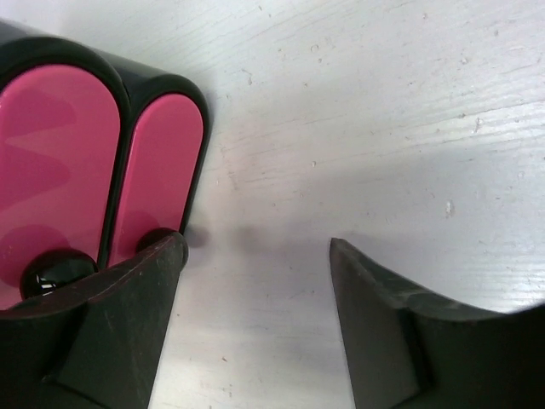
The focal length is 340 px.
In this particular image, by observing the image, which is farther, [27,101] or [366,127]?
[366,127]

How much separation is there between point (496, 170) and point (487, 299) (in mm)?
57

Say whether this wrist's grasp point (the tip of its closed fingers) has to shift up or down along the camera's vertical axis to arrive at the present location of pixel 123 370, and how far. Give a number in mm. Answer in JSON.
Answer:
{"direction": "down", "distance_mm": 30}

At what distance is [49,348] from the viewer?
63 mm

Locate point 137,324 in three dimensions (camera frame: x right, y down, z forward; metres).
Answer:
(-0.040, 0.036, 0.104)

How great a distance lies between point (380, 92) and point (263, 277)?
0.121 m

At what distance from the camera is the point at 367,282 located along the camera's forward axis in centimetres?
9.3

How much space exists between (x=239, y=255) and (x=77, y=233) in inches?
3.67

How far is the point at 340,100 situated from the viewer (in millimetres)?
170

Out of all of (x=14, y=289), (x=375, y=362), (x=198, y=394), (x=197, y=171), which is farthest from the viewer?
(x=198, y=394)

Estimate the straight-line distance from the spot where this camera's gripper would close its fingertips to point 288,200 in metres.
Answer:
0.049

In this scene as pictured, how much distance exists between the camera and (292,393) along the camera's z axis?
0.202 meters

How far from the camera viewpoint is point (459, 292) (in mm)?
152

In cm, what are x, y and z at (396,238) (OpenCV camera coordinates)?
(6.4, 1.5, 16.3)

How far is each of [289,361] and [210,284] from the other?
71 millimetres

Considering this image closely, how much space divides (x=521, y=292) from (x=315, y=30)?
156mm

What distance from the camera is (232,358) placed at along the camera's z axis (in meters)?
0.223

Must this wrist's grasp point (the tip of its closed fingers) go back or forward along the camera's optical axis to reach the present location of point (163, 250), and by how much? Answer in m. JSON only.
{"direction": "back", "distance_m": 0.022}

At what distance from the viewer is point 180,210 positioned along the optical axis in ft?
0.698

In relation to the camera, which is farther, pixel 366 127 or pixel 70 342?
pixel 366 127

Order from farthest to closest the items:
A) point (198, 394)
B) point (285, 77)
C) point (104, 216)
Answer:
point (198, 394)
point (285, 77)
point (104, 216)

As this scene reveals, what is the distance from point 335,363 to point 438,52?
0.542 feet

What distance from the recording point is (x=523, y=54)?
132 millimetres

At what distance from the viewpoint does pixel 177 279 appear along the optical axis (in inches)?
5.85

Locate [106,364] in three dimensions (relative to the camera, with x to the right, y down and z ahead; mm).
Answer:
(-41, 40, 85)

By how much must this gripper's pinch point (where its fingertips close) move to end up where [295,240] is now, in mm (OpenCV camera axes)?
(22, 2, 42)
